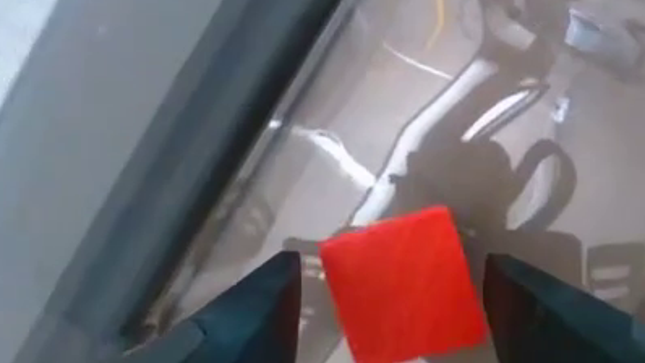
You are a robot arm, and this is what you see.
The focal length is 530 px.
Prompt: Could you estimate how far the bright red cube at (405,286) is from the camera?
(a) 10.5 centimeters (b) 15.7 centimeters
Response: a

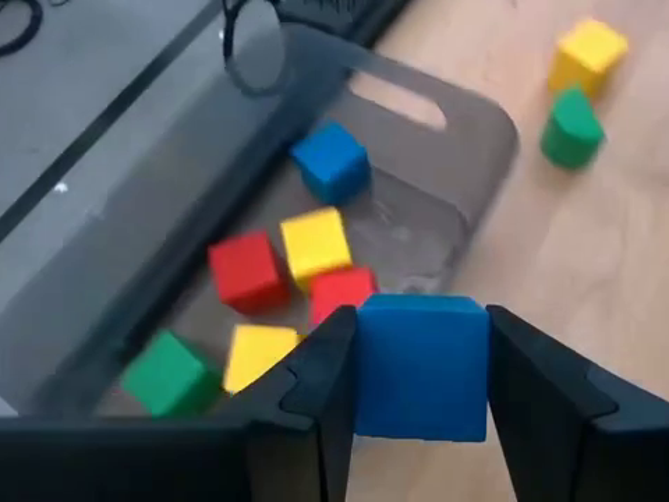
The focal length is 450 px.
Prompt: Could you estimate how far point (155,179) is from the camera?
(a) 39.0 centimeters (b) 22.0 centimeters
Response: b

